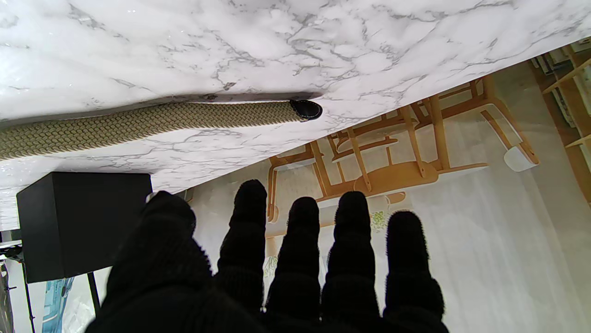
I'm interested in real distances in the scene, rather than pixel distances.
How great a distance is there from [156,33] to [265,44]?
7.2 cm

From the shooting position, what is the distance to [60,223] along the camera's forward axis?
13.45 inches

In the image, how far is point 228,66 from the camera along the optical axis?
0.20 metres

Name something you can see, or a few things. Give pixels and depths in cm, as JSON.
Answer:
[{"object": "black box", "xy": [83, 222], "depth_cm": 36.5}]

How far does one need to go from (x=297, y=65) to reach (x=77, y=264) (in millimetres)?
395

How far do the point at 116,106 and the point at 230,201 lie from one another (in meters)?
0.56

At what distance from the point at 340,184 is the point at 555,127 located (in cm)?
42.8

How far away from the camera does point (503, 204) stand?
1.606 feet

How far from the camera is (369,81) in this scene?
0.29 metres

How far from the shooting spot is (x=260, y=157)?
1.767 ft

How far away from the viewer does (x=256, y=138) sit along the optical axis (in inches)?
15.83

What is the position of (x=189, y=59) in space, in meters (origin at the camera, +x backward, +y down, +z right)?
(-0.181, -0.085, -0.073)

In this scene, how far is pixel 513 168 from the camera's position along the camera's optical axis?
493 millimetres

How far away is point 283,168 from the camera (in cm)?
69.3

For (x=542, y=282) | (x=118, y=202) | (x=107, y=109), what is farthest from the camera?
(x=542, y=282)

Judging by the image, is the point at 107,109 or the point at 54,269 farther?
the point at 54,269

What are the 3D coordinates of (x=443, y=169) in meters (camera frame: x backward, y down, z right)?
(-0.538, -0.015, 0.328)

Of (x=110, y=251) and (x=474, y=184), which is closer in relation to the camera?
(x=110, y=251)
